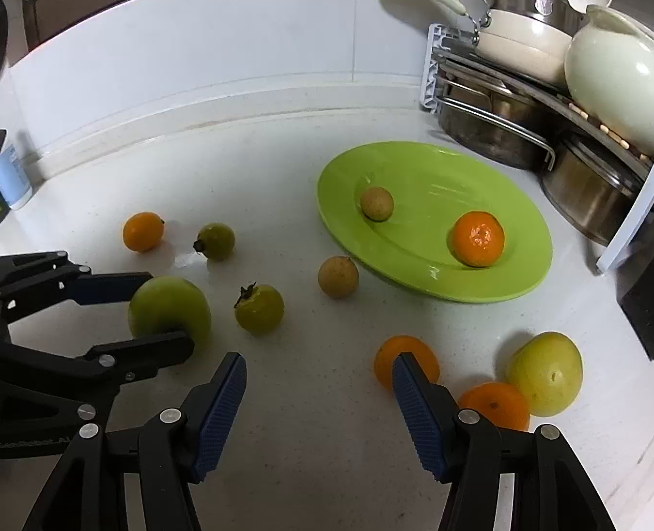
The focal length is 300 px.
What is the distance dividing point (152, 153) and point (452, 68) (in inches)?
17.14

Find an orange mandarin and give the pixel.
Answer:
[478,239]

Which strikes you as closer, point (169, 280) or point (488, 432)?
point (488, 432)

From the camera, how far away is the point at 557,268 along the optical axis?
220 millimetres

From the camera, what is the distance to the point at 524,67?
248 mm

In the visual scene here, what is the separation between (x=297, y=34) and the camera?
349 millimetres

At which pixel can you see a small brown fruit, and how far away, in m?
(376,204), 0.225 m

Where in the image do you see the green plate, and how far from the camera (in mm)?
(499,282), 185 mm

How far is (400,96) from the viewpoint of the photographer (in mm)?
447

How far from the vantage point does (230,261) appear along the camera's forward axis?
21.7 centimetres

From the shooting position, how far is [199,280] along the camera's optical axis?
20.5 cm

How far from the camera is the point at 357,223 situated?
226 mm

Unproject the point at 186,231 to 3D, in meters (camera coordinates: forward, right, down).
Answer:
(0.240, -0.122, -0.030)

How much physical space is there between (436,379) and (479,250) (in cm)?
10.1

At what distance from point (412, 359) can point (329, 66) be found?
1.507 ft

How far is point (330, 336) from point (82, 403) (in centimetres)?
13.9

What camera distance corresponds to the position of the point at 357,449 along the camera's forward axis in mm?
131

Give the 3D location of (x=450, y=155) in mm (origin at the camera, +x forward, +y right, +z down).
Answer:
(308, 142, -128)

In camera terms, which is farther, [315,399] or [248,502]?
[315,399]

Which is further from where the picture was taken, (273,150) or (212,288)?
(273,150)
